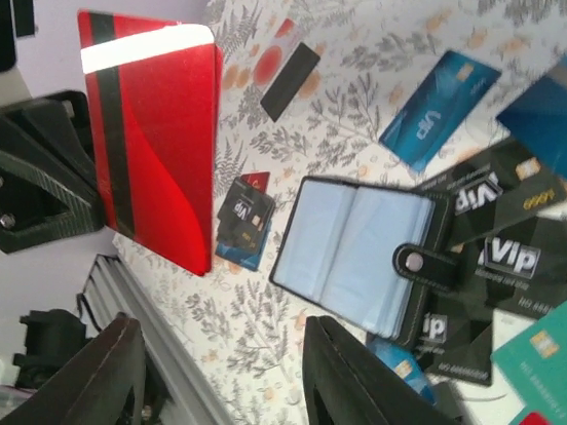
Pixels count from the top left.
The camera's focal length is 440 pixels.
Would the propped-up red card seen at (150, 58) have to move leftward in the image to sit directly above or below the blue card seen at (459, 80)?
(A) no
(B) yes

(A)

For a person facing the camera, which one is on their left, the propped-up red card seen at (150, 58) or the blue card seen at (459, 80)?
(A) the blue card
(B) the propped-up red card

(A)

